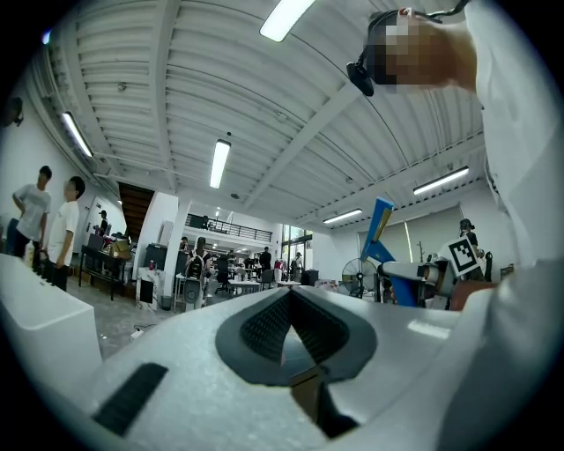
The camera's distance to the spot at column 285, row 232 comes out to 5.54 metres.
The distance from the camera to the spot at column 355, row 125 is 1.39 metres.
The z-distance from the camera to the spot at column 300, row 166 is 2.25 metres.
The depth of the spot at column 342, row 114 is 1.29 metres.
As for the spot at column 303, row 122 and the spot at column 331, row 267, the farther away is the spot at column 331, row 267.
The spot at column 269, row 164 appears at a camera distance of 2.26 metres.
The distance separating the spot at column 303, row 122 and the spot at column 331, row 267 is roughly 4.86 metres.
